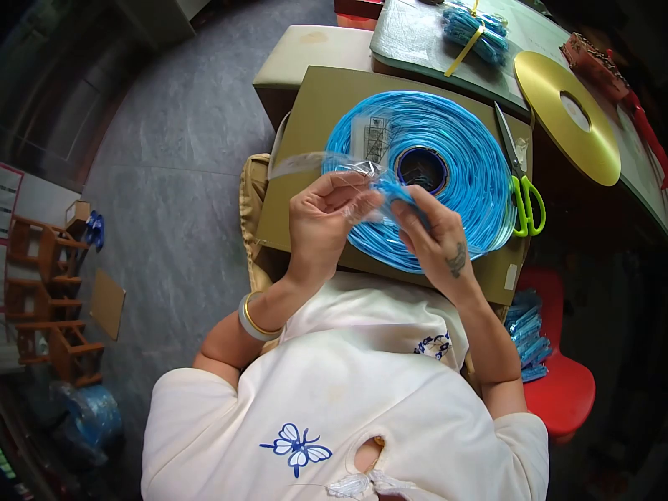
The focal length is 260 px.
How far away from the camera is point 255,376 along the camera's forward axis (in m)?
0.228

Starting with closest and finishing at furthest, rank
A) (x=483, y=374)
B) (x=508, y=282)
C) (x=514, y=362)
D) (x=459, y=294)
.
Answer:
(x=459, y=294), (x=514, y=362), (x=483, y=374), (x=508, y=282)

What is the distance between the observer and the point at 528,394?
0.439 metres

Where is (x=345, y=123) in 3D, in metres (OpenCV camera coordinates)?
(0.017, -0.190, 0.352)

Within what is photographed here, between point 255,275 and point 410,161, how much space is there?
0.320m

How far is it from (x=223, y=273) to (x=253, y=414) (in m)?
0.880

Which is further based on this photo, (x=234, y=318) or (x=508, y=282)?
(x=508, y=282)

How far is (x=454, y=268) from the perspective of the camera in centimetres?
21.5

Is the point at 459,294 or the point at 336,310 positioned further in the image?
the point at 336,310

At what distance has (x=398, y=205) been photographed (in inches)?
9.28

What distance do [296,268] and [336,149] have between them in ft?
0.680

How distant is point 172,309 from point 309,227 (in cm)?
106.3

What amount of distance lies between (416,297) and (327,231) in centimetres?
21.3

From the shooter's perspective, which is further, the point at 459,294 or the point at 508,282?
the point at 508,282

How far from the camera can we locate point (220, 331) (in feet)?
0.924

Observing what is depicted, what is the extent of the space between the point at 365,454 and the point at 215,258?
3.201 ft

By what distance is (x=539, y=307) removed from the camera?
1.646ft

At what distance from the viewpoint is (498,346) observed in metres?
0.249

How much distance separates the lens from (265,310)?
0.255 meters

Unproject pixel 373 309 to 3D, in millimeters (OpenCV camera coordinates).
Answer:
(54, 81, 343)

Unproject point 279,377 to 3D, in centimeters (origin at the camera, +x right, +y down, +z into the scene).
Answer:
(-4.9, 11.3, 20.4)

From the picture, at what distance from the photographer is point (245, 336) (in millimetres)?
277

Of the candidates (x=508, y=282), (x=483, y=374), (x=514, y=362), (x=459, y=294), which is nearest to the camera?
(x=459, y=294)
